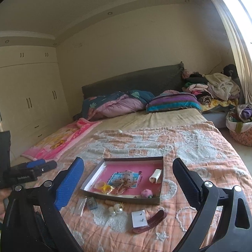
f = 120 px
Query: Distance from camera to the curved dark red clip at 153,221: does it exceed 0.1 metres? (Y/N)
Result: Y
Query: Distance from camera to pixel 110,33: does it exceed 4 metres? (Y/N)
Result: N
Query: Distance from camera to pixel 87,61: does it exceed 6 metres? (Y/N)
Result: N
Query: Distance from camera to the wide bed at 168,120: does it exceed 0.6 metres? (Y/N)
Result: Y
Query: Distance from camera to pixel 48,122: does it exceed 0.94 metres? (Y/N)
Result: Y
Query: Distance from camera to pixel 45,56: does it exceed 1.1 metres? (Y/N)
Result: Y
